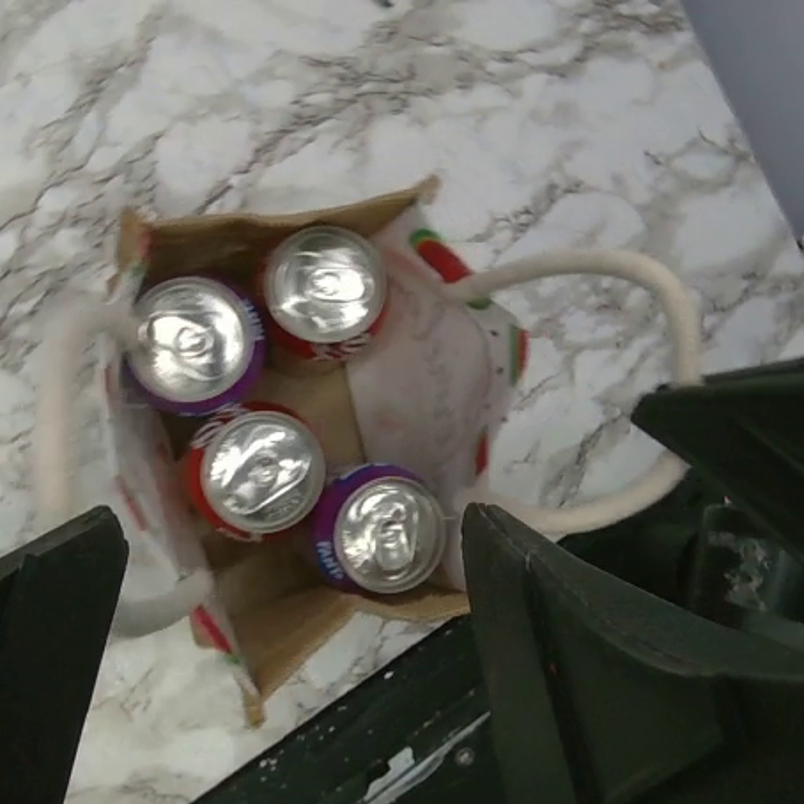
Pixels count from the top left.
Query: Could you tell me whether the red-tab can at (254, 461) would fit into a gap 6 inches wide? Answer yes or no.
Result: yes
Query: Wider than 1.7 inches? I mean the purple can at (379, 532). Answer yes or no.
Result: yes
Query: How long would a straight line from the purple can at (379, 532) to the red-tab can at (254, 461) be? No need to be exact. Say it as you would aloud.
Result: three inches
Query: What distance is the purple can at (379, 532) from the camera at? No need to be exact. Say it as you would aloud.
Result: thirteen inches
